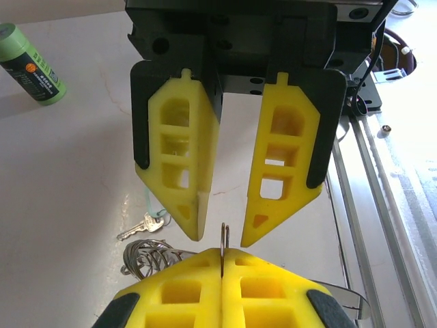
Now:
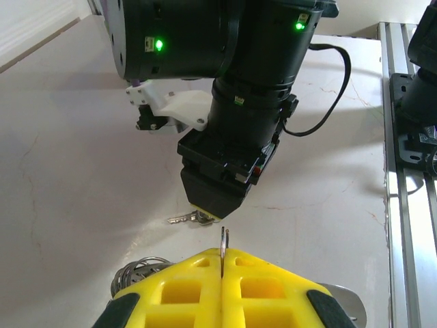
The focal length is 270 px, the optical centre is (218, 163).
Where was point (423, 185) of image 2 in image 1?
[349, 128]
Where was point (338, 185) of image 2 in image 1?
hidden
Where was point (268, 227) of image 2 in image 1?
[218, 214]
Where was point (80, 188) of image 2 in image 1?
[17, 230]
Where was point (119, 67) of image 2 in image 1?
moved
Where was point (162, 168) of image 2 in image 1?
[100, 184]
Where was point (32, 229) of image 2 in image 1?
out of view
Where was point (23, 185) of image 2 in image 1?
out of view
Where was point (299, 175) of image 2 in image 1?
[237, 152]
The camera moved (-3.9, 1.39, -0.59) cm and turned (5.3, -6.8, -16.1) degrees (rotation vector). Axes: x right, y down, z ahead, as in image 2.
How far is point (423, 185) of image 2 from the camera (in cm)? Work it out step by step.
Same point in image 1: (349, 128)
Lens distortion: small
Without the rotation = (349, 128) rotated by (-5.3, 6.8, 16.1) degrees = (392, 196)
Shift in x = 392 − 423 = -31 px
Pixels from centre = 392 − 218 = 174 px
Depth = (focal length × move right − pixels from centre × move ahead) ÷ shift = (270 × (-3.9) − 174 × (-0.59)) ÷ (-31) = (-1053 − (-102.66)) ÷ (-31) = -950.34 ÷ (-31) = 30.7 cm
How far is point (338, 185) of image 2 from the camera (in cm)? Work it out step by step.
Same point in image 1: hidden, so can't triangulate
Depth ≈ 31.3 cm
